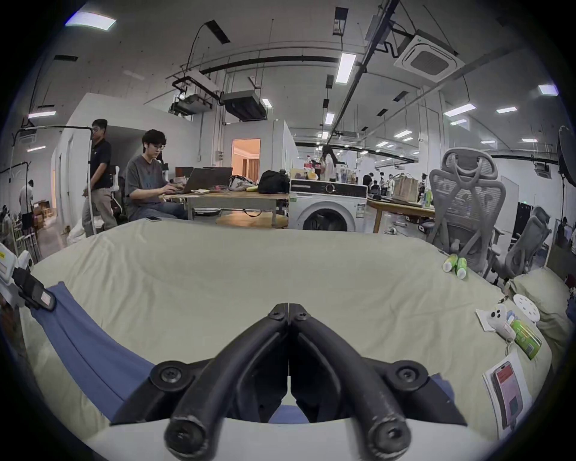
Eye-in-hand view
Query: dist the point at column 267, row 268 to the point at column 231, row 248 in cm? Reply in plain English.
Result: Around 21 centimeters, point to point.
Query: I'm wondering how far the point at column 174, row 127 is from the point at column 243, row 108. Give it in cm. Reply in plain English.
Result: Somewhere around 229 centimeters.
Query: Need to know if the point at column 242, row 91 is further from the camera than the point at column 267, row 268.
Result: Yes.
